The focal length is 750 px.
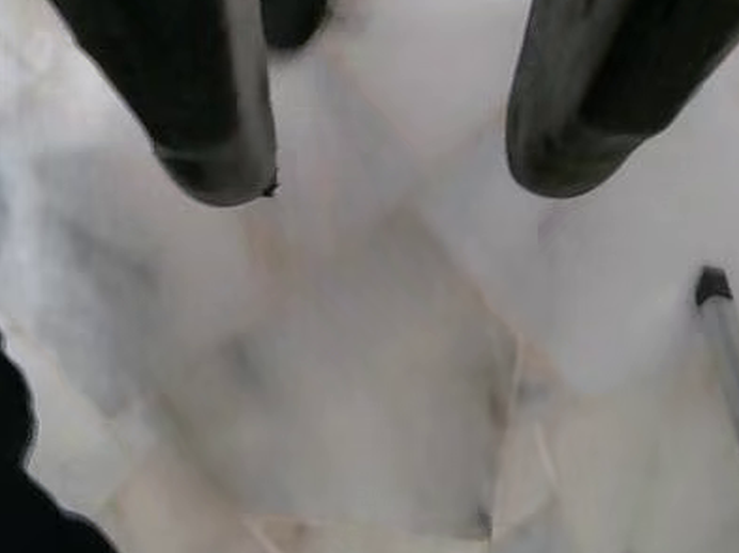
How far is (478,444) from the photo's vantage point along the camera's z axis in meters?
0.697

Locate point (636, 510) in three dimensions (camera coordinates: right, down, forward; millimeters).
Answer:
(251, 221, 724)

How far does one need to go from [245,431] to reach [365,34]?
36.0cm

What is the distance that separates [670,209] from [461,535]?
0.352 metres

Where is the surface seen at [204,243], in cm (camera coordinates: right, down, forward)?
(-14.2, -2.8, 64.5)

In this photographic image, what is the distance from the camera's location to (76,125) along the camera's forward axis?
0.620 metres

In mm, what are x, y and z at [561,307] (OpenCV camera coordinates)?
(169, 27, 676)

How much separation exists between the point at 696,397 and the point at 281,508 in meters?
0.394

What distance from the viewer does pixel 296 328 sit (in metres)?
0.665

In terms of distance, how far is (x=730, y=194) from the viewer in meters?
0.664

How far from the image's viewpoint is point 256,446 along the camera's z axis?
0.683m

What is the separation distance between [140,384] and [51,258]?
0.133 metres

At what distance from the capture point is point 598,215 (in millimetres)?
661

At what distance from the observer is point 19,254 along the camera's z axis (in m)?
0.637

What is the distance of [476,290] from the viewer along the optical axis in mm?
669

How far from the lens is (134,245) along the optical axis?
2.107ft

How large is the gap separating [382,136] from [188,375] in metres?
0.268

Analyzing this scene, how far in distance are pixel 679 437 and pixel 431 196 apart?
325 mm
